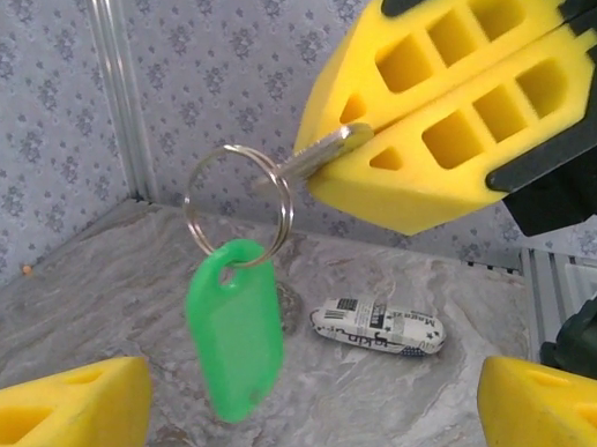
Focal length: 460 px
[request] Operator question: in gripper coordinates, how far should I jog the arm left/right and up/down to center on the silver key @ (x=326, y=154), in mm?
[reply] right: 2 mm; up: 44 mm
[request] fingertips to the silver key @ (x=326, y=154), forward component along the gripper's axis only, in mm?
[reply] 15 mm
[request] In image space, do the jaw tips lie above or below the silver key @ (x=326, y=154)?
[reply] below
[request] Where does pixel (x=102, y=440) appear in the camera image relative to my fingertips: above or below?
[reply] below
